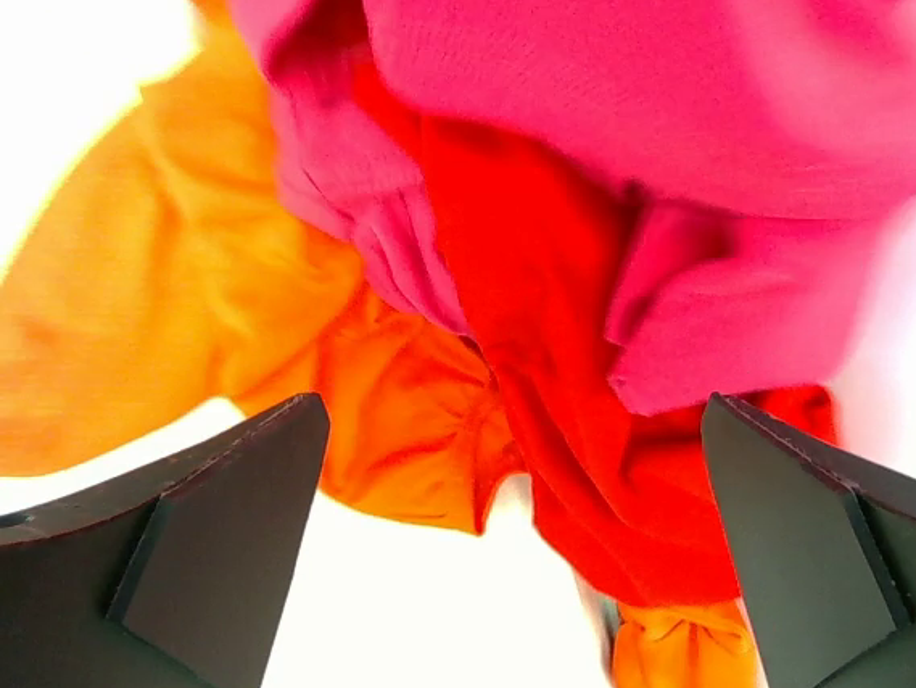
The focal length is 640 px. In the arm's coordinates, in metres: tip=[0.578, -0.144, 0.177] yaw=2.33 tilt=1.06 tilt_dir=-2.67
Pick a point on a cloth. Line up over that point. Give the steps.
Cloth: at (623, 503)
Going straight down, the gripper lands at: (361, 407)
Gap right in the picture ≈ 0.094 m
Gap up in the picture ≈ -0.039 m
Picture right, in the arm's axes = (cos(yaw), sin(yaw)) = (cos(2.33), sin(2.33)) = (-0.688, 0.725)
Picture up, in the arm's axes = (-sin(yaw), cos(yaw)) = (-0.725, -0.688)
Move = gap right · picture right + gap up · picture up = 0.094 · (-0.688, 0.725) + (-0.039) · (-0.725, -0.688) = (-0.036, 0.095) m
Target = tip + move = (0.578, -0.144) + (-0.036, 0.095) = (0.542, -0.049) m
Length of the move = √((-0.036)² + 0.095²) = 0.102 m
Lined up already (within 0.02 m)? 0.102 ≥ 0.02, so no
